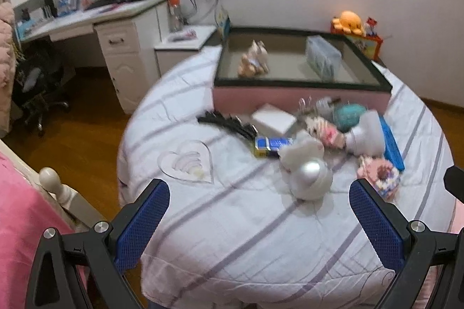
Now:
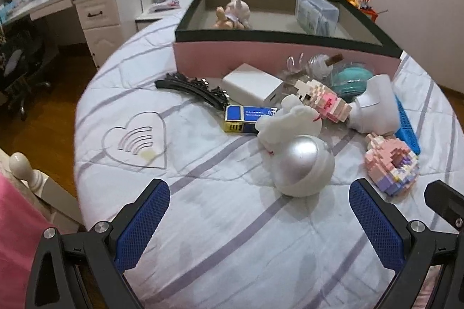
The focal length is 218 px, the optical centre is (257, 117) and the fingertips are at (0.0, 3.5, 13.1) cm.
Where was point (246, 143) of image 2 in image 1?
[271, 164]
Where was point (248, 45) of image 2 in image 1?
[269, 90]
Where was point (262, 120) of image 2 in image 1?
[282, 148]
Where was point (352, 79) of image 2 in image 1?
[349, 114]
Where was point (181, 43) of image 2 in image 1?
[218, 88]
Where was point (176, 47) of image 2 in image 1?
[214, 91]
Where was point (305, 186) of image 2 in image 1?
[312, 192]
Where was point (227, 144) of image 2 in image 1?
[257, 165]
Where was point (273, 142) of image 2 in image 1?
[290, 164]
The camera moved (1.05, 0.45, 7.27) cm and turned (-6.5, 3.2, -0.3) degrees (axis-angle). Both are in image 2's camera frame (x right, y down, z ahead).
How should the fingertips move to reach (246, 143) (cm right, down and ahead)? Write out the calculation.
Same point in image 1: (271, 164)
Lens distortion: small
Without the rotation = (271, 164) rotated by (6.5, -3.2, 0.3) degrees = (258, 139)
Parallax in x = 258 − 246 = 12 px
Pixels from centre = 258 − 257 = 1 px
Depth = (focal length × move right − pixels from centre × move ahead) / parallax = (218 × 1.05 − 1 × 7.27) / 12 = (228.9 − 7.27) / 12 = 221.63 / 12 = 18.5 cm
Right of the camera = (x − centre x) × depth / focal length = (246 − 257) × 18.5 / 218 = -0.9 cm
Down from the camera = (y − centre y) × depth / focal length = (143 − 117) × 18.5 / 218 = 2.2 cm
From the fingertips = (right, down, depth) − fingertips = (-0.9, 2.2, 18.5) − (0.0, 3.5, 13.1) = (-0.9, -1.3, 5.4) cm
Would the fingertips close on that exact spot? no
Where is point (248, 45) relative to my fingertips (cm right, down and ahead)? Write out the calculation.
Same point in image 1: (269, 90)
Lens distortion: too large to triangulate
Depth by eye ≈ 21.5 cm
Right of the camera ≈ -0.9 cm
Down from the camera ≈ -7.5 cm
From the fingertips = (right, down, depth) − fingertips = (-0.9, -7.5, 21.5) − (0.0, 3.5, 13.1) = (-0.9, -11.0, 8.4) cm
Would the fingertips close on that exact spot? no
